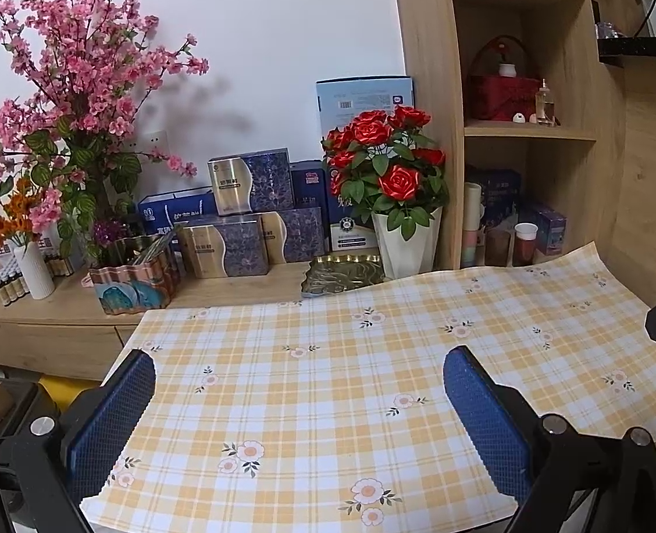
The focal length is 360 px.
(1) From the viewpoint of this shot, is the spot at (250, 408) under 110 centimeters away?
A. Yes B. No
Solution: A
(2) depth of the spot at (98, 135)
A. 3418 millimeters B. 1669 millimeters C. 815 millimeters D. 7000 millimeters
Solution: C
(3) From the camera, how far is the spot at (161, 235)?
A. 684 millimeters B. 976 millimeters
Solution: B
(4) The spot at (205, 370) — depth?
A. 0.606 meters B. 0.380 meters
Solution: A
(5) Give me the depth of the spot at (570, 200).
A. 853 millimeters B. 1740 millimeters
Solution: A
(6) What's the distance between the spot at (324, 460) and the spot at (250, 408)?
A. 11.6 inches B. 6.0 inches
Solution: B
